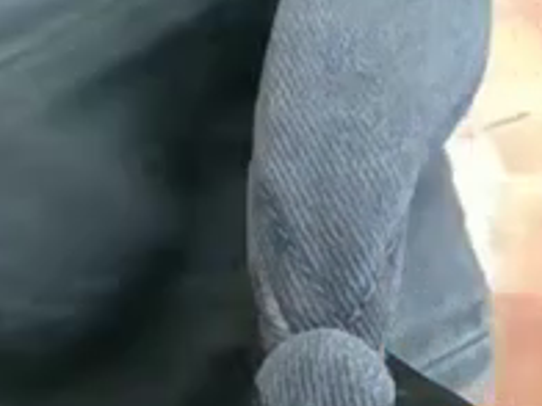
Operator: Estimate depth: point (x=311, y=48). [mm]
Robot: about 106 millimeters
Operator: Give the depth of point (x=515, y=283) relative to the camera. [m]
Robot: about 0.347 meters
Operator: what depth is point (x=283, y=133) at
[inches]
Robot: about 4.0 inches
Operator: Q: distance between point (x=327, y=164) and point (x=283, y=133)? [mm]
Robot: about 6 millimeters
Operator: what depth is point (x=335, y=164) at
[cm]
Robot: about 10.1 centimeters
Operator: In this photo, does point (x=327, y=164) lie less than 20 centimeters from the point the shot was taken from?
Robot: yes
